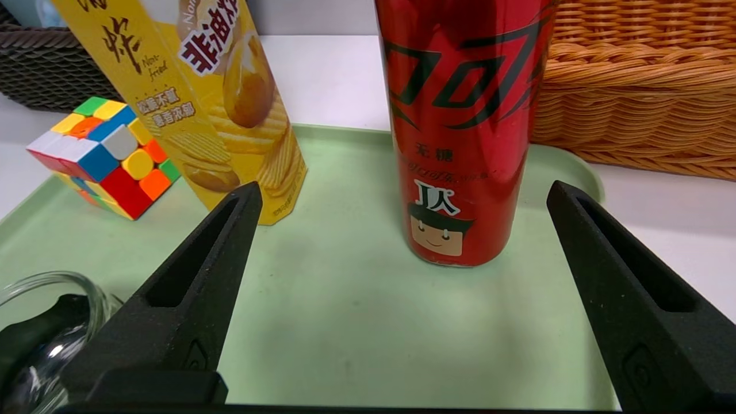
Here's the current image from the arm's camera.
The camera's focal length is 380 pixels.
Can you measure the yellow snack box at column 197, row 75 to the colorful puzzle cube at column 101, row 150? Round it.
~12 cm
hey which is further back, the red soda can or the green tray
the green tray
